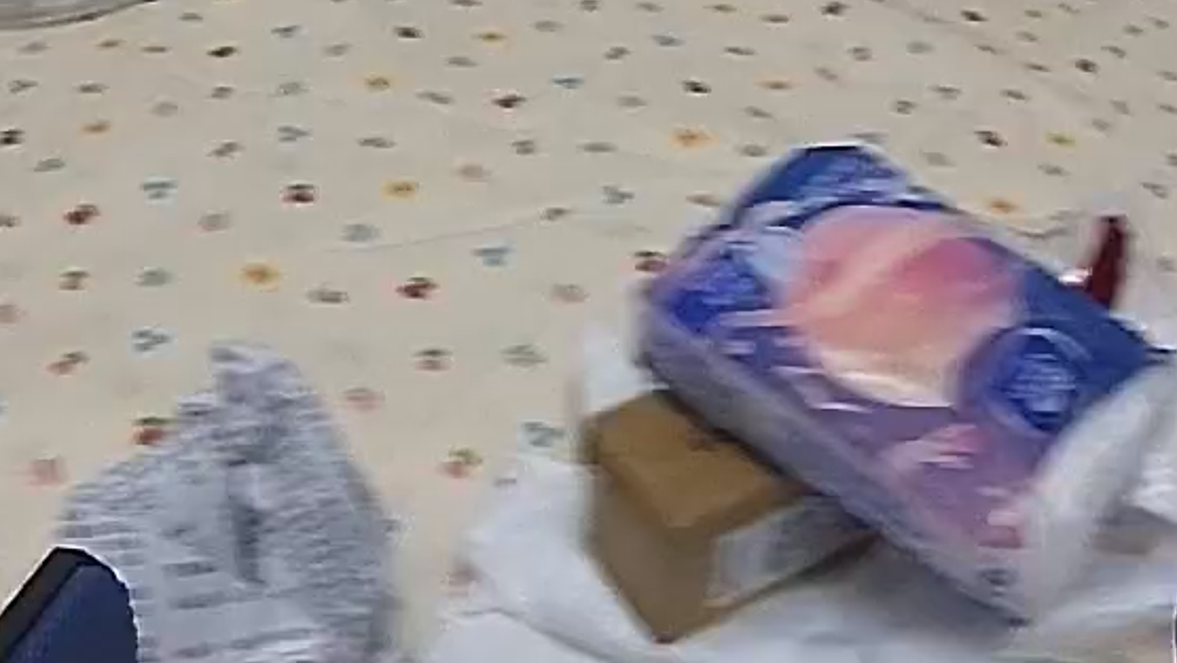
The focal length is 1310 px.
Query: The tissue pack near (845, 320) should sit in the middle of the final image. Trimming is not allowed, only adding canvas: which side, left or right?
Result: right
Query: Does a rightward nudge carry the tissue pack toward the centre or away from the centre of the image?
Result: away from the centre
